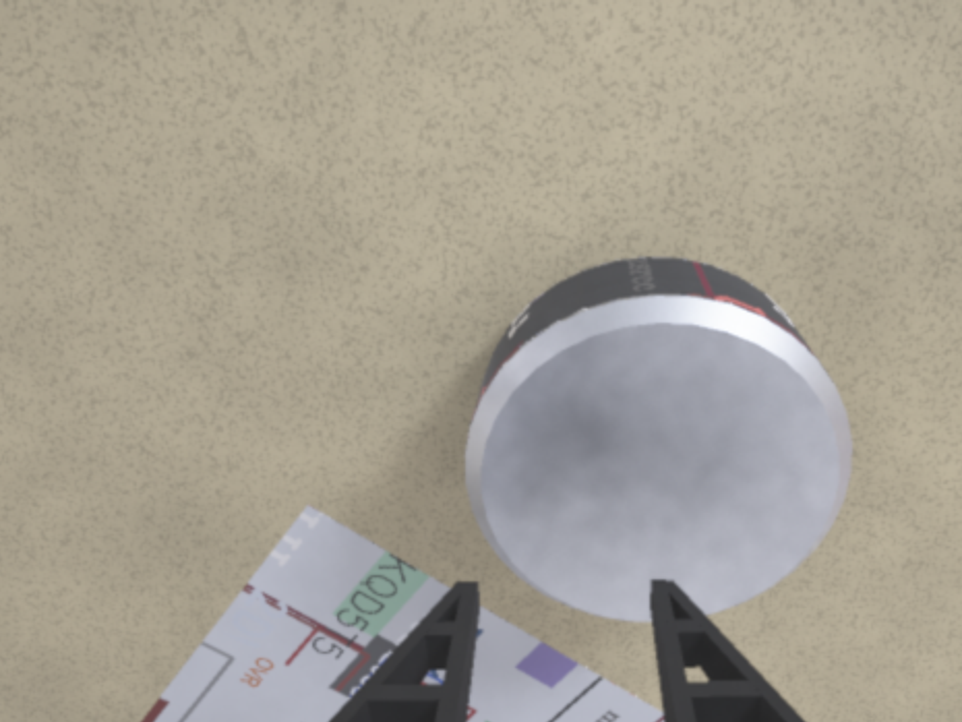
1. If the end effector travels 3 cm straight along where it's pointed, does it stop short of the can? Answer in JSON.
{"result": false}
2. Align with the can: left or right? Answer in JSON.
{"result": "right"}
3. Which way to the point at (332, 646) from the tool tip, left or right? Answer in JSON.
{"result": "left"}
